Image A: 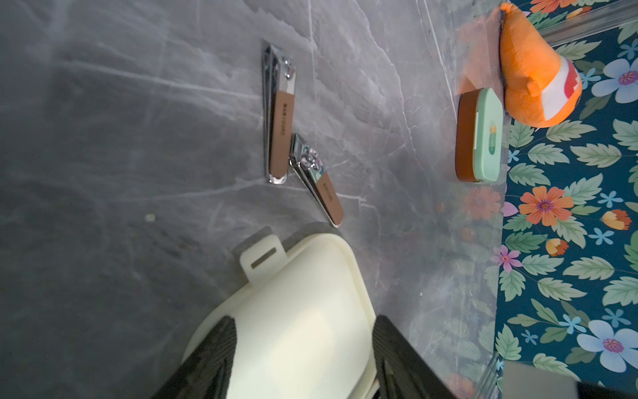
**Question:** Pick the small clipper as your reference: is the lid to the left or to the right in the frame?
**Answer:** Right.

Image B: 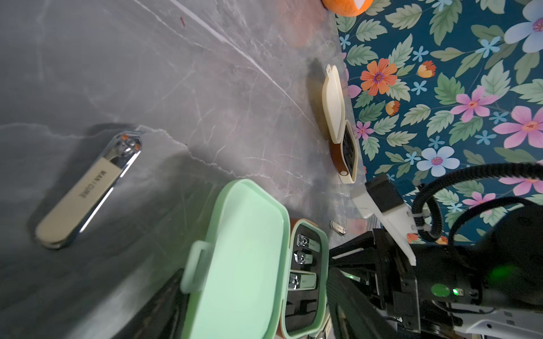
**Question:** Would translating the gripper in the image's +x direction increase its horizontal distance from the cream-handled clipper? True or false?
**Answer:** True.

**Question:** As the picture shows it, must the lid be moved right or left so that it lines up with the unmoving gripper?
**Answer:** Left.

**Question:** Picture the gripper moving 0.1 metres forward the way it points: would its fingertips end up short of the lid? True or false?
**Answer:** True.

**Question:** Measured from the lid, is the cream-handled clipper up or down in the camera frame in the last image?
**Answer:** Down.

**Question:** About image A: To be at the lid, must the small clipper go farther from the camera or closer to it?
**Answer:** Farther.

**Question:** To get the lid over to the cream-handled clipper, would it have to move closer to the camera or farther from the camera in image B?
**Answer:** Closer.

